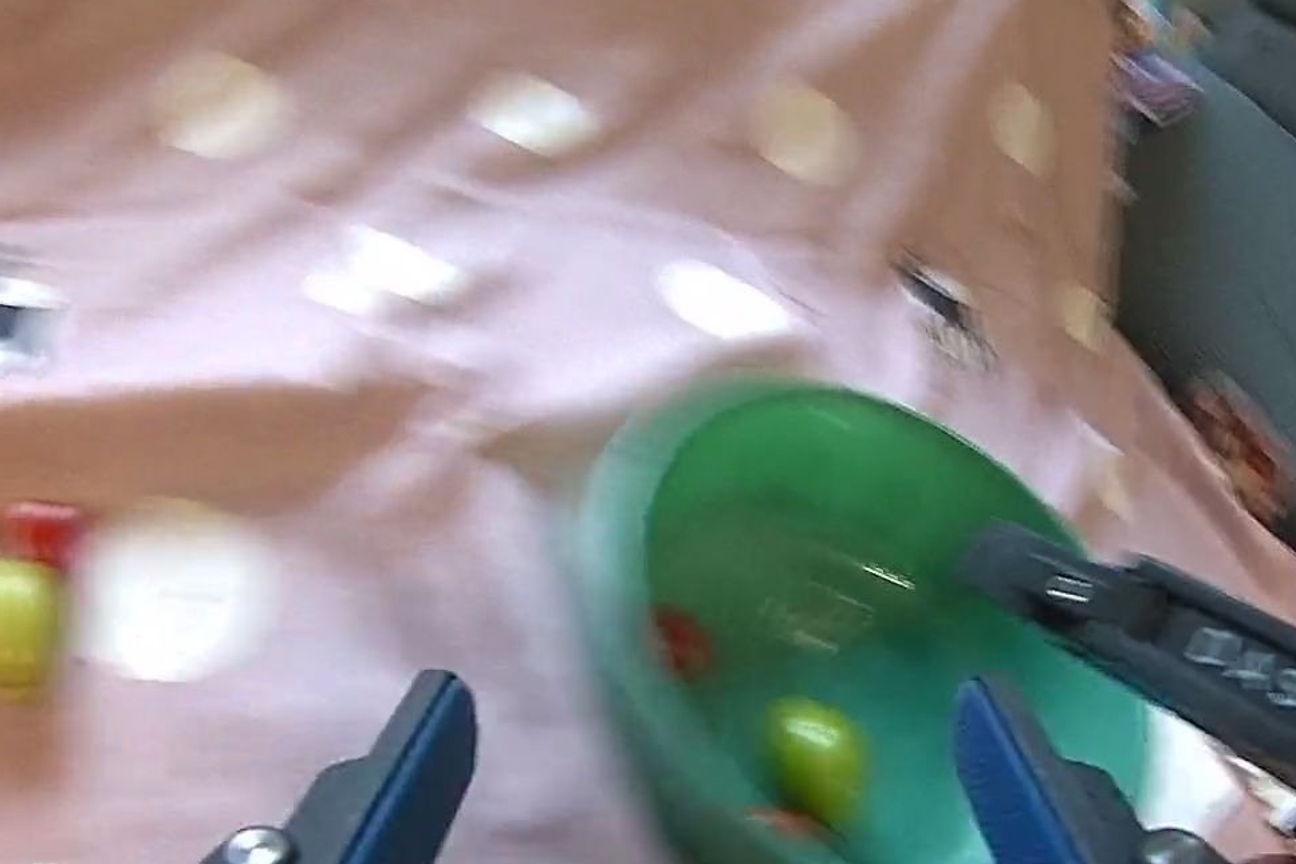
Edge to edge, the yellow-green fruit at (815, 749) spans 3.0 centimetres.
